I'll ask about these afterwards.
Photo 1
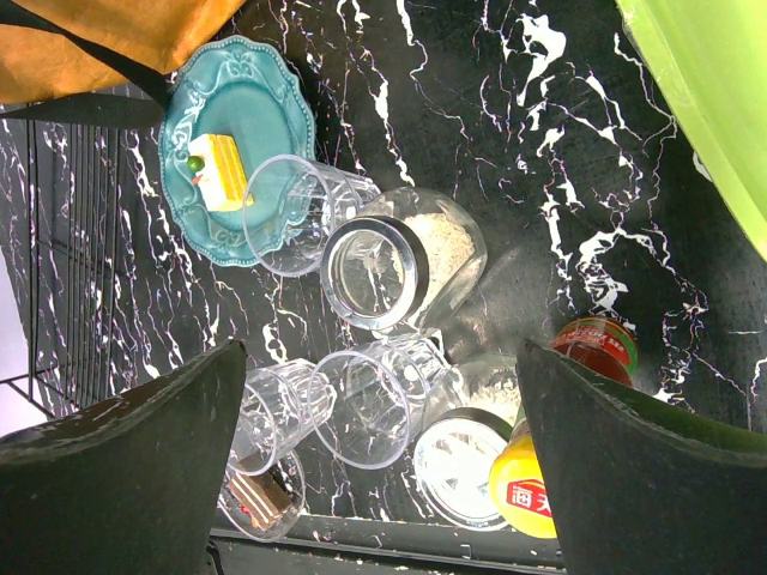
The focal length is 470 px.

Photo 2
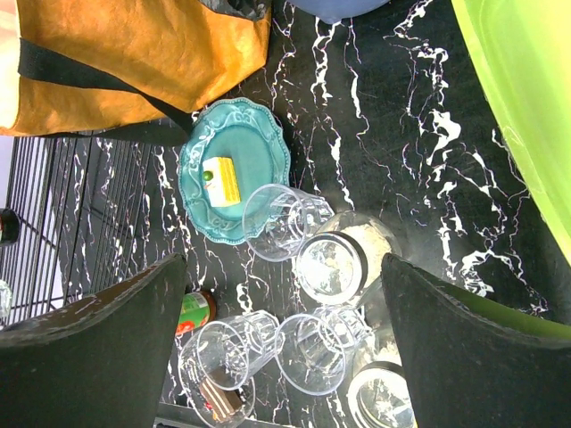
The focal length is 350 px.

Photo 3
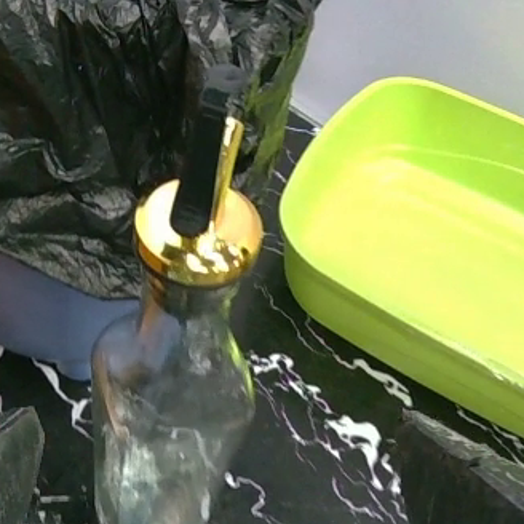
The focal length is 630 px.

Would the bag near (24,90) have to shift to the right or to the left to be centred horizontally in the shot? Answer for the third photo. right
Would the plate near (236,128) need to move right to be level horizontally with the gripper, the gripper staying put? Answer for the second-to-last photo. yes
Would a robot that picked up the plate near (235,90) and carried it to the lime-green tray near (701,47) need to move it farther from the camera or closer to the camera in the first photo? closer
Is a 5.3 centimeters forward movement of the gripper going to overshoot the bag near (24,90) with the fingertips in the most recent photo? no
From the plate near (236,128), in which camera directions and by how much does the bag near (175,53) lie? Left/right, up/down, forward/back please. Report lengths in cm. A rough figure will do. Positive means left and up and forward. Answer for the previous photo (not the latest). 6, 7, -8
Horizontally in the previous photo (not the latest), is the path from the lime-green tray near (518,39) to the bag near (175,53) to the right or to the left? left
